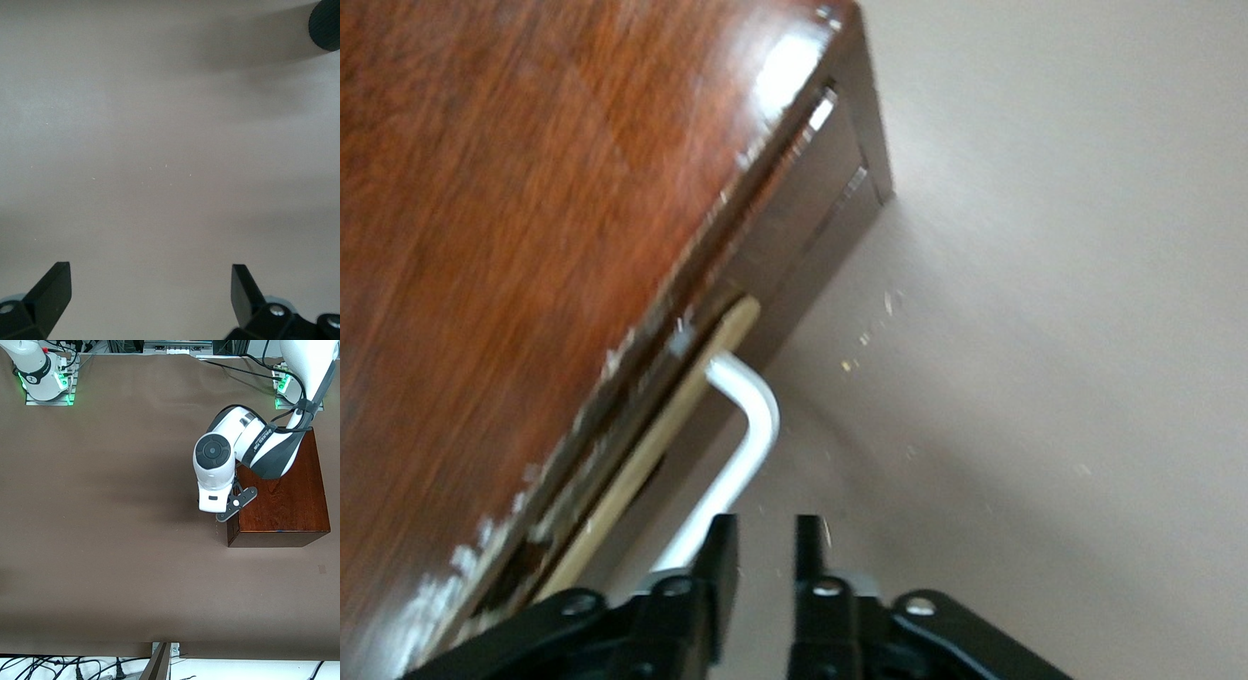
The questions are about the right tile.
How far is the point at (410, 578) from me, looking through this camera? I'd say 13.9 cm.
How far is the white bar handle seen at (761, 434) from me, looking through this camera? I'd say 17.3 cm.
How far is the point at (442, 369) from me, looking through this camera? I'd say 13.0 cm.
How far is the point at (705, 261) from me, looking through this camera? I'd say 12.2 cm.
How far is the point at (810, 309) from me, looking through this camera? I'd say 32.2 cm.
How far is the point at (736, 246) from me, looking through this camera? I'd say 12.8 cm.
